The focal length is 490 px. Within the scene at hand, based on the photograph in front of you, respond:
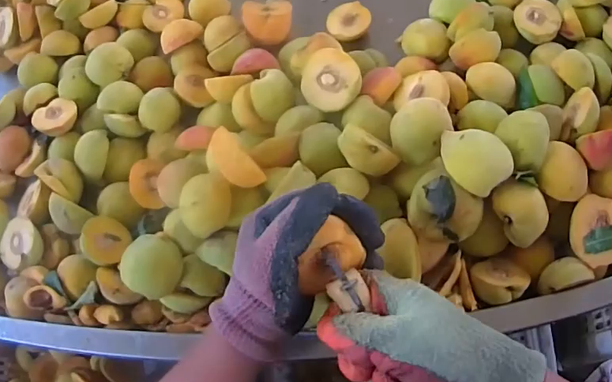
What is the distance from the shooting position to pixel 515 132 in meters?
0.407

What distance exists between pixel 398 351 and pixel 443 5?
1.442 ft

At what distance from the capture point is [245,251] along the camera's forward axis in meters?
0.332

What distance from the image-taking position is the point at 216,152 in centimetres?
43.9

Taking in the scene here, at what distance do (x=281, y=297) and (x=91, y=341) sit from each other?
231 mm

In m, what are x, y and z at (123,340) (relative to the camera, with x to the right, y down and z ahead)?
(-0.167, 0.150, 0.425)

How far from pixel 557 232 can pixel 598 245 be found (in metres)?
0.056

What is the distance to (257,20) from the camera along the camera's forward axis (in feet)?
1.854

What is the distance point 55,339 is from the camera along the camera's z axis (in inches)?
17.01

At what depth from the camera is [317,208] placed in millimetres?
320

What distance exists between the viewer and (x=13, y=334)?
442mm

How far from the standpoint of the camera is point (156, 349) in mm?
427

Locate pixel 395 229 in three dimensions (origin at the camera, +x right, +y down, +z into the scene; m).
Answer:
(0.077, 0.035, 0.414)

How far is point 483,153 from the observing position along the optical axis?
0.390 meters

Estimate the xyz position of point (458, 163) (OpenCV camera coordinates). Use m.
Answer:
(0.129, -0.019, 0.396)
